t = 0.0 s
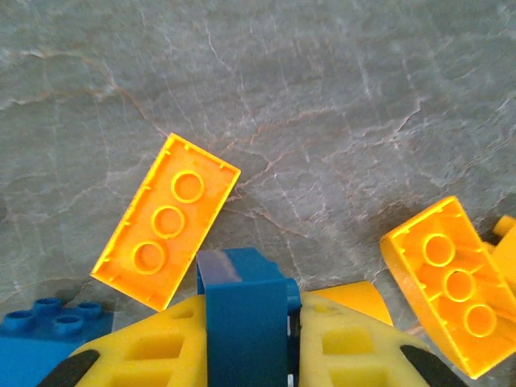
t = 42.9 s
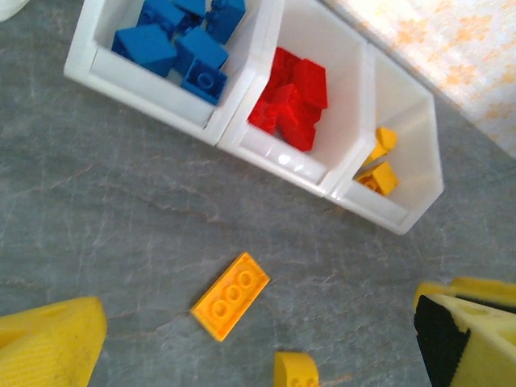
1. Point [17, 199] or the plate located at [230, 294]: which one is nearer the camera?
Between point [17, 199] and the plate located at [230, 294], the one that comes first in depth is point [17, 199].
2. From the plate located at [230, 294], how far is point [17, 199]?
The vector from the plate located at [230, 294] to point [17, 199] has a length of 16.1 cm.
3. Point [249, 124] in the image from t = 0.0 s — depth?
The camera sees point [249, 124] in the image from t = 0.0 s at a depth of 14.2 cm.
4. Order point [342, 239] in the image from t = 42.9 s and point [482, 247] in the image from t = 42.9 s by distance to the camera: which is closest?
Of point [342, 239] in the image from t = 42.9 s and point [482, 247] in the image from t = 42.9 s, the camera is closer to point [342, 239] in the image from t = 42.9 s.
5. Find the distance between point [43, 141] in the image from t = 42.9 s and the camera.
Relative to the camera, point [43, 141] in the image from t = 42.9 s sits at a depth of 22.2 cm.
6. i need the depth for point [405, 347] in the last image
The z-distance from the camera to point [405, 347] in the last image is 34.7 cm.
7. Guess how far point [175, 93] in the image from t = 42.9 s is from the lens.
Looking through the camera, point [175, 93] in the image from t = 42.9 s is about 24.1 cm away.
